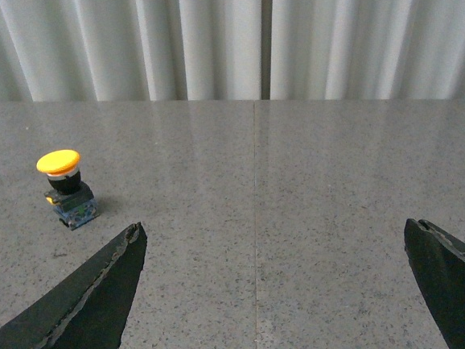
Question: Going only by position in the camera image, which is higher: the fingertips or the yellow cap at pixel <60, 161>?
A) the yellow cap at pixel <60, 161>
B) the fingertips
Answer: A)

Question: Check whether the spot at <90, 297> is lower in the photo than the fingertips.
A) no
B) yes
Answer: B)

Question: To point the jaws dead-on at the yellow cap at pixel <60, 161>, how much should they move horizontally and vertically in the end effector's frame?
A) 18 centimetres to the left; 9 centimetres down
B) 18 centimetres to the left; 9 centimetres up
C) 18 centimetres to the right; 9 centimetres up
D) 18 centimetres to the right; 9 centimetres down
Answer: A)

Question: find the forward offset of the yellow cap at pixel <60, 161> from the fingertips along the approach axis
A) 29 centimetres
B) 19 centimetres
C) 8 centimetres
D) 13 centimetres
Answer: B)

